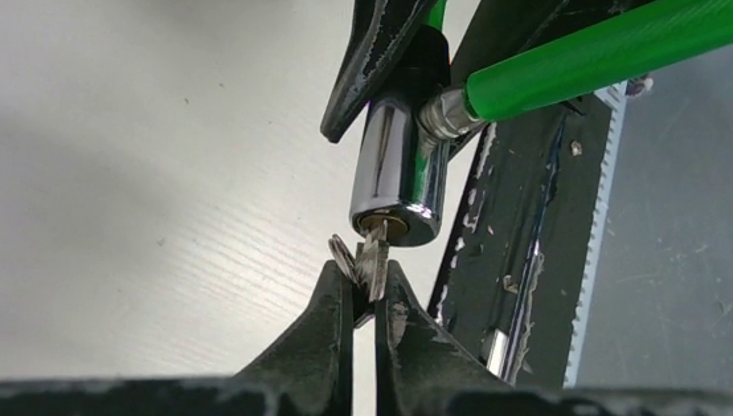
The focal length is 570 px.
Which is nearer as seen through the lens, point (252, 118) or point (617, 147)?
point (252, 118)

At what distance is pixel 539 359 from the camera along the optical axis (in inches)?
14.58

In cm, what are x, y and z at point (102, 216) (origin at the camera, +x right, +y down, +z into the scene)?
(-11.5, 0.4, 25.0)

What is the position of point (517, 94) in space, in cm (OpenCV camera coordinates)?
(3.0, -2.3, 11.3)

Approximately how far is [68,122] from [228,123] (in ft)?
0.237

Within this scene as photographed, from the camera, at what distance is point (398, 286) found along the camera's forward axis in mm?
121

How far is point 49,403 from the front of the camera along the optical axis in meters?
0.035

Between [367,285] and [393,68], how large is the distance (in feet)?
0.168

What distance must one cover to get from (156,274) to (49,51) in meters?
0.109

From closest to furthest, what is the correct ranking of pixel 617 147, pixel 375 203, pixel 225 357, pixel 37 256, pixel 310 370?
pixel 310 370, pixel 375 203, pixel 37 256, pixel 225 357, pixel 617 147

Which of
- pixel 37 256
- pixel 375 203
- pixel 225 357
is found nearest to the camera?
pixel 375 203

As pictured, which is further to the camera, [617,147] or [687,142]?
[687,142]

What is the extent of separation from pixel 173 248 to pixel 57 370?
0.067m

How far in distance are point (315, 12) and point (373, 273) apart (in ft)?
0.796

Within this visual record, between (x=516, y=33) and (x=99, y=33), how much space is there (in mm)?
211

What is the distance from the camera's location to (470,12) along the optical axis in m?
0.395

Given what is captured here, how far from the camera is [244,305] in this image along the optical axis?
0.908 feet

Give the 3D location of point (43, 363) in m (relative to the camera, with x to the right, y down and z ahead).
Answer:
(-0.129, 0.062, 0.229)

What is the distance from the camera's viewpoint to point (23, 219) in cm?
23.3

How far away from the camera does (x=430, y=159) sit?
0.130m

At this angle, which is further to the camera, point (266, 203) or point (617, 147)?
point (617, 147)

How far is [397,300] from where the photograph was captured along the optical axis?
112 millimetres

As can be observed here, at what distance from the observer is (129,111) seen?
10.37 inches
